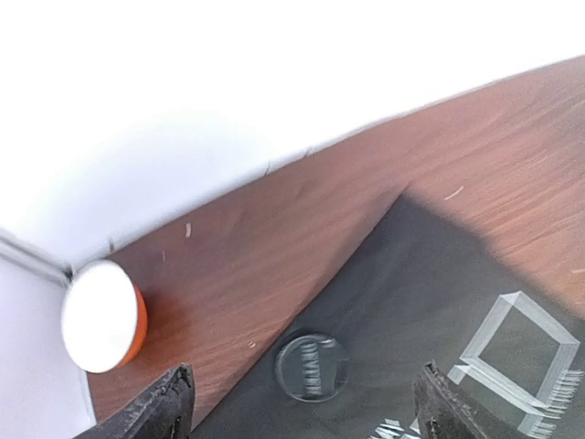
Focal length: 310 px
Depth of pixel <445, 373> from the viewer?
The depth is 23.6 centimeters.
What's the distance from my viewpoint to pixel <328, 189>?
35.8 centimeters.
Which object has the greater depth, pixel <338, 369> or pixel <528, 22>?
I'd go with pixel <528, 22>.
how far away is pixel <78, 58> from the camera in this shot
Depth: 19.0 centimeters.
